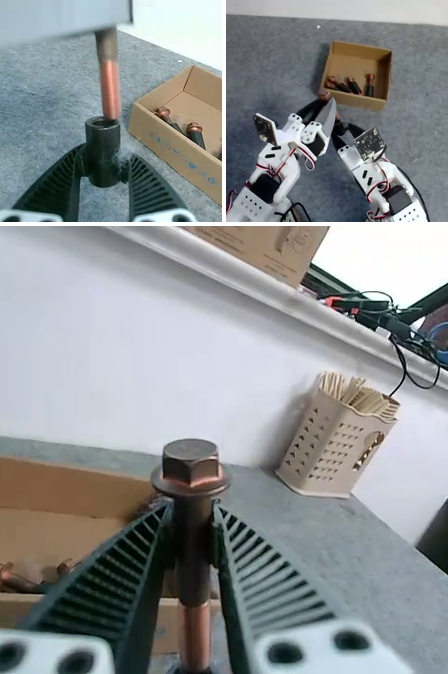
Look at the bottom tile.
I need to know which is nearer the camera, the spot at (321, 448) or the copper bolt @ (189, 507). The copper bolt @ (189, 507).
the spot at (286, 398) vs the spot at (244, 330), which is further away The spot at (286, 398).
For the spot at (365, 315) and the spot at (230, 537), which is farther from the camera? The spot at (365, 315).
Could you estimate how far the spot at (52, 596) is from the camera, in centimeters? 9.0 cm.
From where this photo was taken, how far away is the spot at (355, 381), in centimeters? 64.9 cm.
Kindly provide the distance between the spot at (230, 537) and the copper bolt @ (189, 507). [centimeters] 1.9 cm.
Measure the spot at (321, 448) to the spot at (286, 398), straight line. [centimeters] 8.7 cm.
